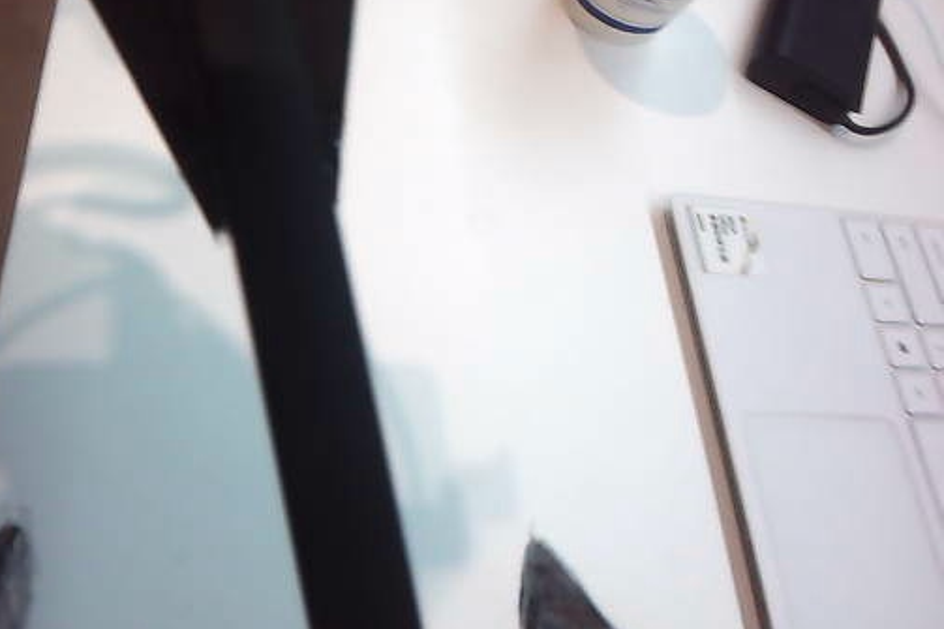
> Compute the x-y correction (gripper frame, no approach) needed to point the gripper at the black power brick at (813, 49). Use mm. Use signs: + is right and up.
[217, -64]
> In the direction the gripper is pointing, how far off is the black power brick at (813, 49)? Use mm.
325
